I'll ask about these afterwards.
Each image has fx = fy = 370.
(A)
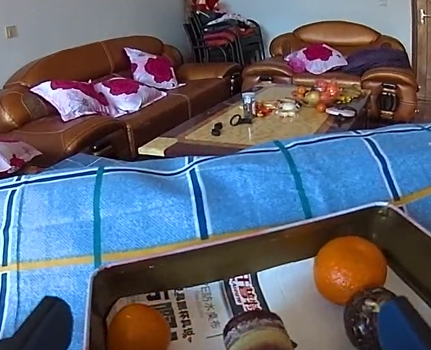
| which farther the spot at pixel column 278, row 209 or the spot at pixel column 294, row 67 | spot at pixel column 294, row 67 |
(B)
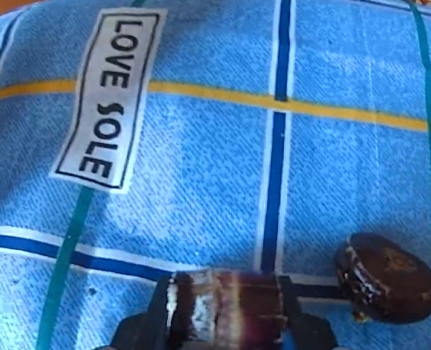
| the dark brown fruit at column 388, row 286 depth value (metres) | 0.10 |
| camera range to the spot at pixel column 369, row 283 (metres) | 0.11 |
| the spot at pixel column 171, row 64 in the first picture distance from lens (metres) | 3.26 |
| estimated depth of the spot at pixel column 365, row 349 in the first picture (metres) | 0.17 |
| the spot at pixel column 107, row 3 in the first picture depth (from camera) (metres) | 3.03 |
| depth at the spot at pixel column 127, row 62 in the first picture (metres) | 2.89 |
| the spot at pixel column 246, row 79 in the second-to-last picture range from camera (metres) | 3.26 |
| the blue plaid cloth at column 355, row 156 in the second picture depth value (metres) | 0.15 |
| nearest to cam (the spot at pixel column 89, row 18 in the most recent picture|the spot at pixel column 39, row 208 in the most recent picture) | spot at pixel column 39, row 208 in the most recent picture |
